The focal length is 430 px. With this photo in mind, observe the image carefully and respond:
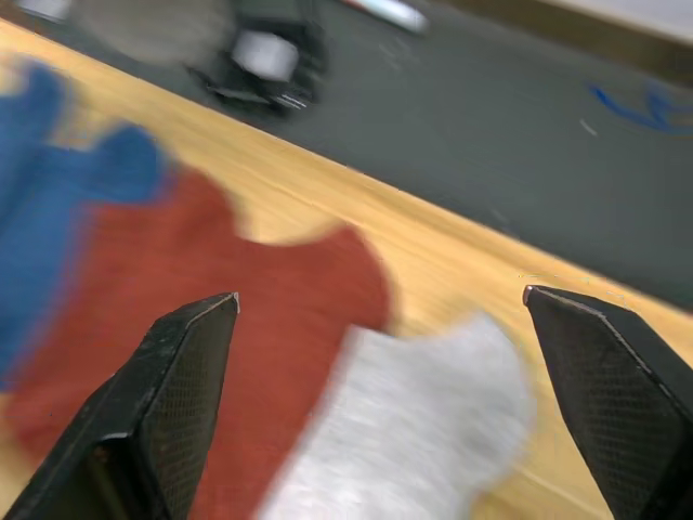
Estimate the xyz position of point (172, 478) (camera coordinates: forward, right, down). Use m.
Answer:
(0.065, -0.027, 0.035)

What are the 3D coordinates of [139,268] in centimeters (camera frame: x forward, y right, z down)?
(23.4, -11.4, 0.7)

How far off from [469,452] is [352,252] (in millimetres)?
109

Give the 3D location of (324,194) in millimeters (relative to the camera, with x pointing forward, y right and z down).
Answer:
(239, -11, -34)

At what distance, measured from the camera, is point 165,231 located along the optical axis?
9.36 inches

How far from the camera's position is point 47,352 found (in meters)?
0.225

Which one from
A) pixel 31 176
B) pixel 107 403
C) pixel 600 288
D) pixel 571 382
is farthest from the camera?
pixel 31 176

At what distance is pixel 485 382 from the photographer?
0.195m

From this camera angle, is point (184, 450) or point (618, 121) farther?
point (618, 121)

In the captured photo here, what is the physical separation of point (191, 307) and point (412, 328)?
0.475ft

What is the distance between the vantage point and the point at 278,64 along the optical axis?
922mm

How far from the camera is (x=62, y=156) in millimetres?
267

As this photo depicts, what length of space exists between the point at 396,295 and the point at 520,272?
64 millimetres

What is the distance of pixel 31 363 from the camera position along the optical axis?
22.3 centimetres

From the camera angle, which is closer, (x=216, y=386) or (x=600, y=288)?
(x=216, y=386)

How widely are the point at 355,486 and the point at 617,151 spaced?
3.119 feet

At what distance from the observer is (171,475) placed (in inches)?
2.56

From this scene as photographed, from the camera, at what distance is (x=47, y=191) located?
26.2 cm

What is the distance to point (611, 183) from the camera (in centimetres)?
86.9

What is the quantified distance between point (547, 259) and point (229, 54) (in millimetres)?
953

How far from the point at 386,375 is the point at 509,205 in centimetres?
75.4

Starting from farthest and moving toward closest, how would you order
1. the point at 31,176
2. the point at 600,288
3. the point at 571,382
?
the point at 31,176 > the point at 600,288 > the point at 571,382
